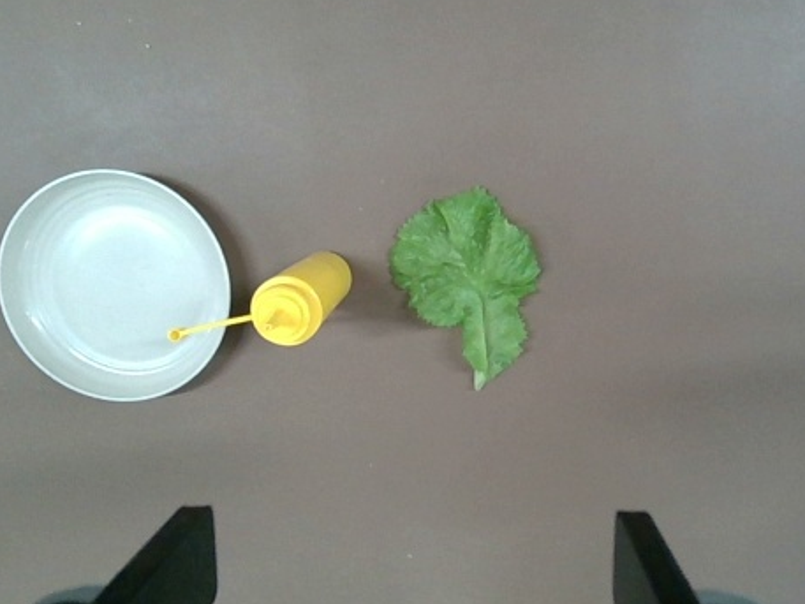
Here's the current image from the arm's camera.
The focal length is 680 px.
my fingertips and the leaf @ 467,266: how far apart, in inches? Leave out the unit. 16.3
